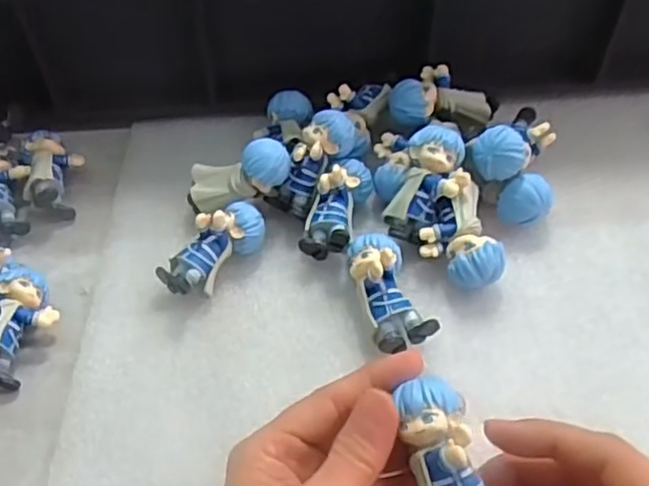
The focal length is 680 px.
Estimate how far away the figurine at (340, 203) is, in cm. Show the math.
Edges: (357, 160), (313, 258)
Real size ≈ 5.8 cm
Size in pixels = √((357 - 313)² + (258 - 160)²) = 107 px
Distance from the camera = focal length · real size / size in pixels = 680 · 5.8 / 107 = 36.9 cm
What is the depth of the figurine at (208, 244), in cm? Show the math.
Edges: (168, 289), (255, 207)
Real size ≈ 6.4 cm
Size in pixels = √((255 - 168)² + (289 - 207)²) = 120 px
Distance from the camera = focal length · real size / size in pixels = 680 · 6.4 / 120 = 36.3 cm
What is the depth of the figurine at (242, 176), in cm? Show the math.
Edges: (187, 196), (289, 154)
Real size ≈ 6.1 cm
Size in pixels = √((289 - 187)² + (196 - 154)²) = 110 px
Distance from the camera = focal length · real size / size in pixels = 680 · 6.1 / 110 = 37.7 cm
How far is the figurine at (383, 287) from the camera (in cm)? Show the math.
Edges: (361, 234), (418, 344)
Real size ≈ 6.1 cm
Size in pixels = √((418 - 361)² + (344 - 234)²) = 124 px
Distance from the camera = focal length · real size / size in pixels = 680 · 6.1 / 124 = 33.5 cm
